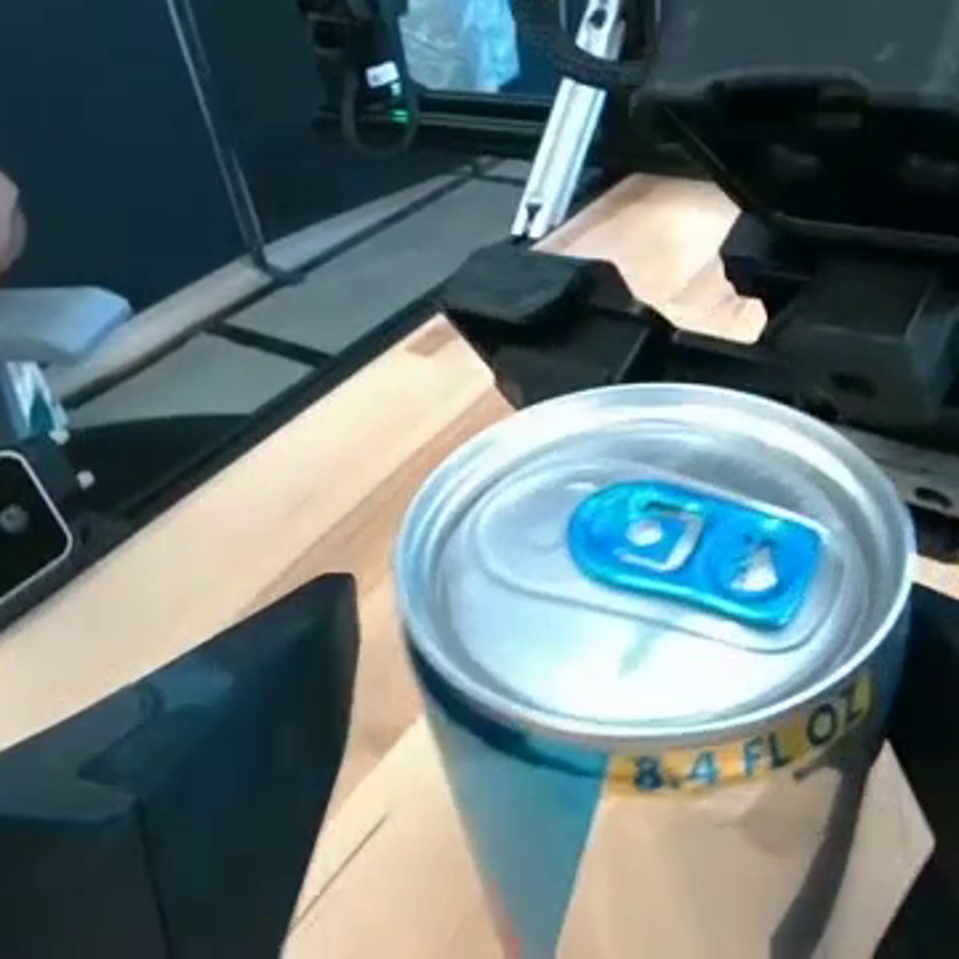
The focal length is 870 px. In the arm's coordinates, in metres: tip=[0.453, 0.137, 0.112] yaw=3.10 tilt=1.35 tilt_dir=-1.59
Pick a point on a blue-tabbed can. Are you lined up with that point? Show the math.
Blue-tabbed can: pixel (656, 547)
Where the gripper would land if it went straight down: (633, 629)
Offset right in the picture ~ 0.003 m
Offset up in the picture ~ -0.002 m
Picture right, in the arm's axes = (cos(yaw), sin(yaw)) = (cos(3.10), sin(3.10)) = (-0.999, 0.042)
Picture up, in the arm's axes = (-sin(yaw), cos(yaw)) = (-0.042, -0.999)
Move = offset right * picture right + offset up * picture up = 0.003 * (-0.999, 0.042) + (-0.002) * (-0.042, -0.999) = (-0.003, 0.002) m
Goal = tip + move = (0.453, 0.137) + (-0.003, 0.002) = (0.450, 0.139) m
Length of the move = sqrt((-0.003)**2 + 0.002**2) = 0.004 m
Lined up (within 0.02 m)? 0.004 < 0.02, so yes
